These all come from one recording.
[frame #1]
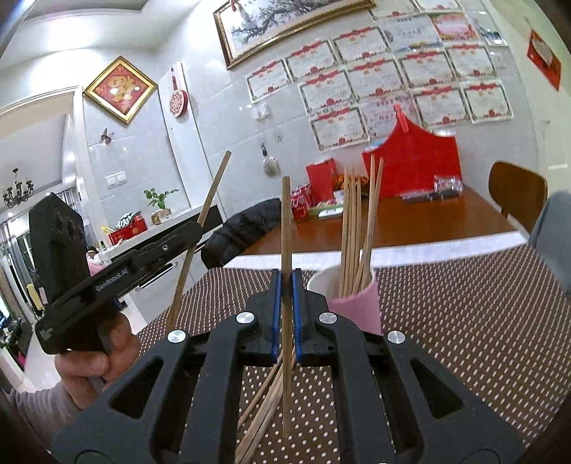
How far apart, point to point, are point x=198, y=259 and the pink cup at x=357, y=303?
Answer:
Best guess: 134.6cm.
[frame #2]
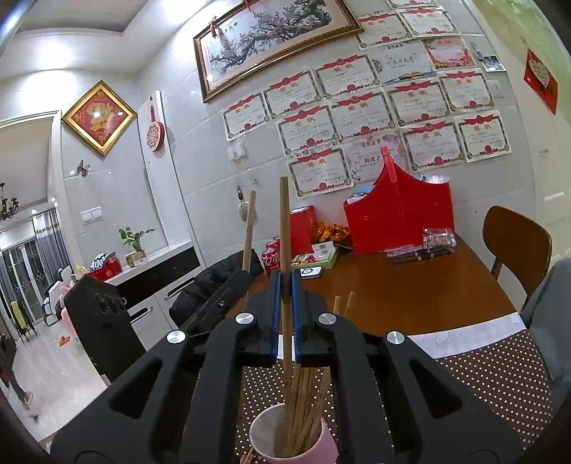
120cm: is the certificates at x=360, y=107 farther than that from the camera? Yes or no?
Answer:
no
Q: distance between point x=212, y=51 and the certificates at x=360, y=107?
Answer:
The distance is about 98.4cm.
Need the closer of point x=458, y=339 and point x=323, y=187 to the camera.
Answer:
Point x=458, y=339 is nearer.
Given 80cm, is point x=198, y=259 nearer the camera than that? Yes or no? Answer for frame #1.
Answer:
no
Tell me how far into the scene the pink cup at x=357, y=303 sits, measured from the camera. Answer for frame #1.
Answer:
The pink cup at x=357, y=303 sits about 20.6cm away.
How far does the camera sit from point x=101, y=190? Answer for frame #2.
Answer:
Its depth is about 113.0cm.
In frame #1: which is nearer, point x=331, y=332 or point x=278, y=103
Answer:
Looks like point x=331, y=332.
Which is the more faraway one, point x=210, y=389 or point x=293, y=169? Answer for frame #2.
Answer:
Point x=293, y=169, I'd say.
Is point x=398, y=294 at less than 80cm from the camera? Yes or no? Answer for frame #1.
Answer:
yes
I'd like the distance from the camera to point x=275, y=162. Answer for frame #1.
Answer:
Its depth is about 126.0cm.
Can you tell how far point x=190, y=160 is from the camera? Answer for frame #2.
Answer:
Depth: 130.6cm.
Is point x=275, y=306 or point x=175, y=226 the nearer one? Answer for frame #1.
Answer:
That's point x=275, y=306.
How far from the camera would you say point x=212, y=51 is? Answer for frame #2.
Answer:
101.8cm, roughly.
